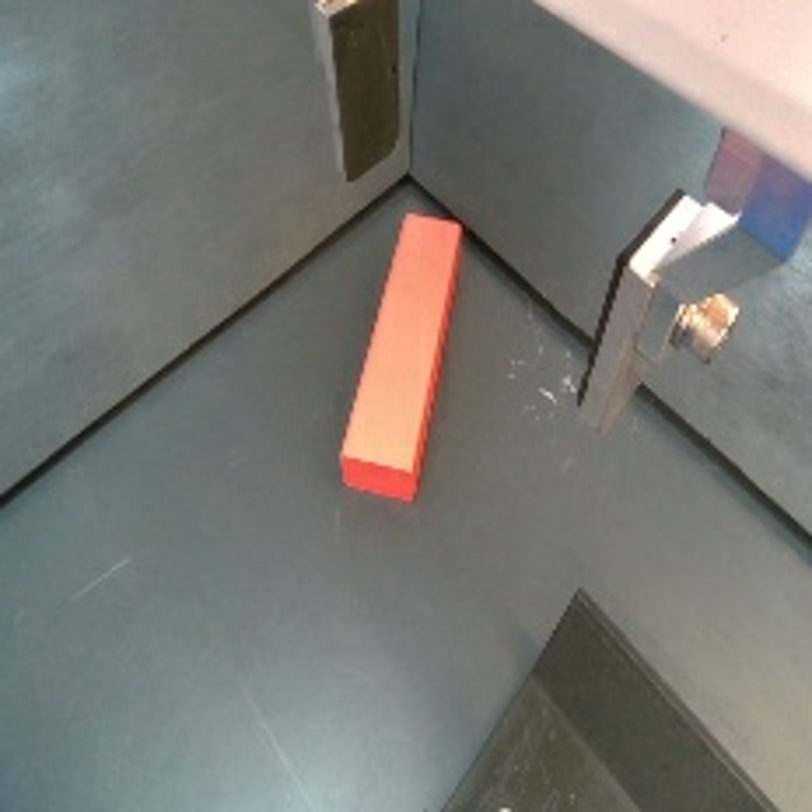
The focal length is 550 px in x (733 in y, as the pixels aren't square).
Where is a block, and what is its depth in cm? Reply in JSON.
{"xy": [383, 446], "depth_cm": 29.5}
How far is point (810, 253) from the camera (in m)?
0.295
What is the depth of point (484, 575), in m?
0.289
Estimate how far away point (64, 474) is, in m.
0.313
